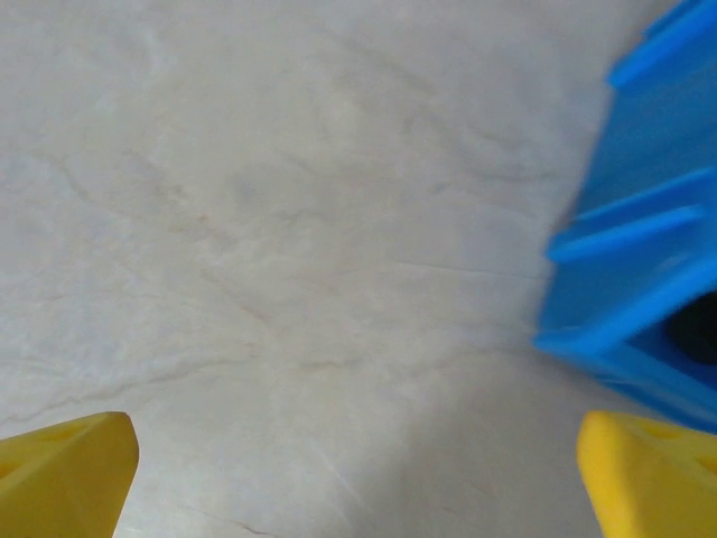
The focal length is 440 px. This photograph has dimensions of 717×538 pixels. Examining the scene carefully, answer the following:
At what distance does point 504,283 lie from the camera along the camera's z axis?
260 mm

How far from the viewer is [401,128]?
26.0cm

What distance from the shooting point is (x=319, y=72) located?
0.254 m

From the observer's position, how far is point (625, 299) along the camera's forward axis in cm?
18.5

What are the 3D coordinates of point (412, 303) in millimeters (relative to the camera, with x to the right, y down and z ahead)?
(34, 18, 245)

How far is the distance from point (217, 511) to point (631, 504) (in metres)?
0.188

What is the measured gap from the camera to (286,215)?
237mm

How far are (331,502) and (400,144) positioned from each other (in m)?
0.199

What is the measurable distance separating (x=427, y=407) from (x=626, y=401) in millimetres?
129

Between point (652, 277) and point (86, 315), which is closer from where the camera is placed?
point (652, 277)

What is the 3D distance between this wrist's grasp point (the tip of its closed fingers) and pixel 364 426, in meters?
0.144

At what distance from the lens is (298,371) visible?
22.6cm

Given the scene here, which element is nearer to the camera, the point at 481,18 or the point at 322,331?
the point at 322,331

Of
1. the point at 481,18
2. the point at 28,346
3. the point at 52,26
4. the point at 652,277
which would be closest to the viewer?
the point at 652,277

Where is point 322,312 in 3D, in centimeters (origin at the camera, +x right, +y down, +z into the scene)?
(-1.6, 2.2, 23.3)

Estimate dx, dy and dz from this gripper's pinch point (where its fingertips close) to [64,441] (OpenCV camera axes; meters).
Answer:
(-0.051, -0.005, -0.016)

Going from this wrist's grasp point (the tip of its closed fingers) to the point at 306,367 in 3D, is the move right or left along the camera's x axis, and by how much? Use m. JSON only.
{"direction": "left", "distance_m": 0.024}

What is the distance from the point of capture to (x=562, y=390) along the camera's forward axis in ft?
0.846

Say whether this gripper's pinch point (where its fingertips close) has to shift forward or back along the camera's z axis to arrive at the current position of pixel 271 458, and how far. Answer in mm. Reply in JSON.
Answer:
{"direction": "forward", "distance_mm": 123}

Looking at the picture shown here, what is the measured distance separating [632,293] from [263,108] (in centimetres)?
20.3

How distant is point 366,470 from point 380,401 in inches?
1.37

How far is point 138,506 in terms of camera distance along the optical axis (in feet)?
0.656

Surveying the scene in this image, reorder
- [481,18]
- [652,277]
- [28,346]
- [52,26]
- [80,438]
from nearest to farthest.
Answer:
[80,438] < [652,277] < [28,346] < [52,26] < [481,18]

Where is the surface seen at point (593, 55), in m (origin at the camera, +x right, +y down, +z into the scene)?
(0.168, -0.150, 0.303)

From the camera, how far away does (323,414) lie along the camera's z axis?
0.739 ft

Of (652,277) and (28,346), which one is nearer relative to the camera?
(652,277)

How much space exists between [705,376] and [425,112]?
23.8 centimetres
